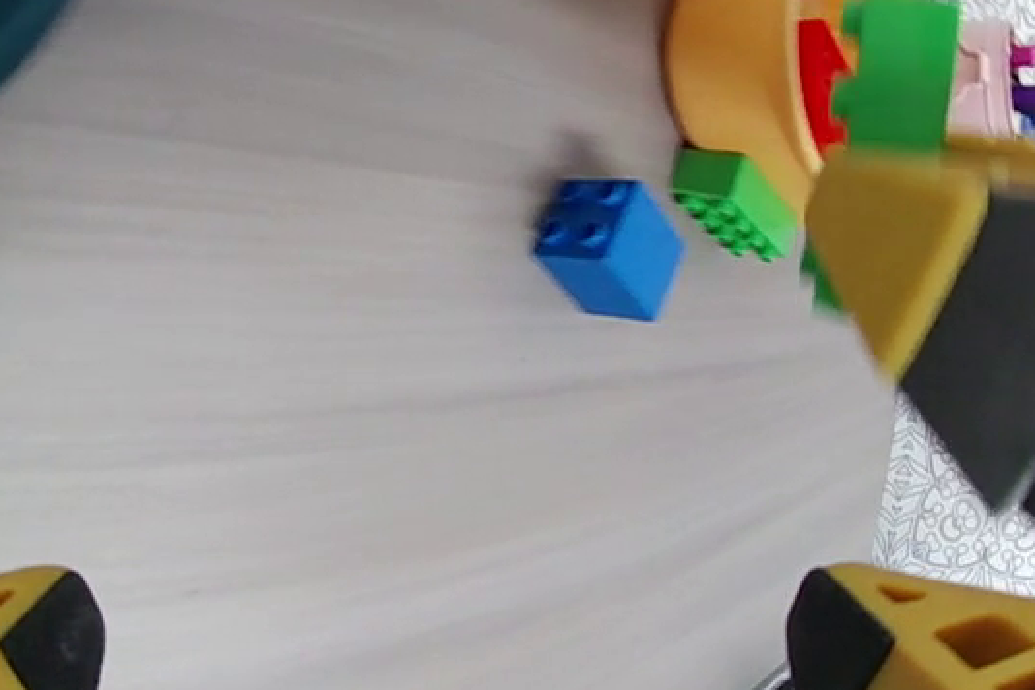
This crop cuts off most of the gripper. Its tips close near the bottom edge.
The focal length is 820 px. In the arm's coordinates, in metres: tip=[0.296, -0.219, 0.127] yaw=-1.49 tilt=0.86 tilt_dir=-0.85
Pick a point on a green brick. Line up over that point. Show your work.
Green brick: at (890, 103)
Spot straight below the gripper: (83, 449)
Offset right in the picture ~ 0.086 m
Offset up in the picture ~ 0.074 m
Picture right, in the arm's axes = (cos(yaw), sin(yaw)) = (cos(-1.49), sin(-1.49)) = (0.081, -0.997)
Picture up, in the arm's axes = (-sin(yaw), cos(yaw)) = (0.997, 0.081)
Move = offset right * picture right + offset up * picture up = 0.086 * (0.081, -0.997) + 0.074 * (0.997, 0.081) = (0.081, -0.080) m
Goal = tip + move = (0.296, -0.219) + (0.081, -0.080) = (0.377, -0.299) m
Distance to move = sqrt(0.081**2 + (-0.080)**2) = 0.114 m
Lined up already (within 0.02 m)? 0.114 >= 0.02, so no
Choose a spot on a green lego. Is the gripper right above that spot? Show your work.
Green lego: at (720, 185)
Spot straight below the gripper: (83, 449)
Offset right in the picture ~ 0.240 m
Offset up in the picture ~ 0.072 m
Picture right, in the arm's axes = (cos(yaw), sin(yaw)) = (cos(-1.49), sin(-1.49)) = (0.081, -0.997)
Picture up, in the arm's axes = (-sin(yaw), cos(yaw)) = (0.997, 0.081)
Move = offset right * picture right + offset up * picture up = 0.240 * (0.081, -0.997) + 0.072 * (0.997, 0.081) = (0.091, -0.233) m
Goal = tip + move = (0.296, -0.219) + (0.091, -0.233) = (0.387, -0.452) m
Distance to move = sqrt(0.091**2 + (-0.233)**2) = 0.250 m
Lined up (within 0.02 m)? 0.250 >= 0.02, so no
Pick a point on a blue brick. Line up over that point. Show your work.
Blue brick: at (605, 243)
Spot straight below the gripper: (83, 449)
Offset right in the picture ~ 0.153 m
Offset up in the picture ~ 0.049 m
Picture right, in the arm's axes = (cos(yaw), sin(yaw)) = (cos(-1.49), sin(-1.49)) = (0.081, -0.997)
Picture up, in the arm's axes = (-sin(yaw), cos(yaw)) = (0.997, 0.081)
Move = offset right * picture right + offset up * picture up = 0.153 * (0.081, -0.997) + 0.049 * (0.997, 0.081) = (0.061, -0.149) m
Goal = tip + move = (0.296, -0.219) + (0.061, -0.149) = (0.357, -0.368) m
Distance to move = sqrt(0.061**2 + (-0.149)**2) = 0.161 m
Lined up already (within 0.02 m)? 0.161 >= 0.02, so no
